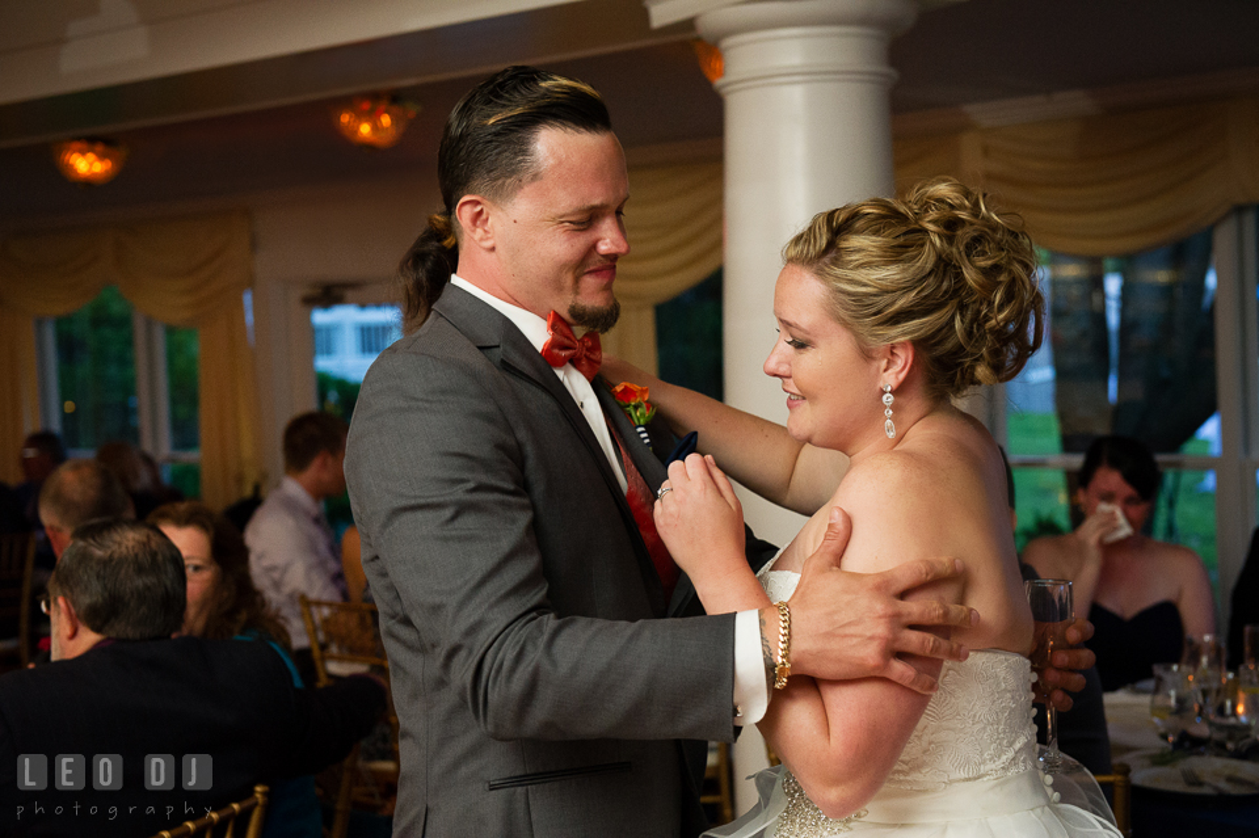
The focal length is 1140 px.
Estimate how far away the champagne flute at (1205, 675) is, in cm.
260.7
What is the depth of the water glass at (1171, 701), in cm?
259.8
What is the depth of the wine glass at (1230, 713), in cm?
252.5
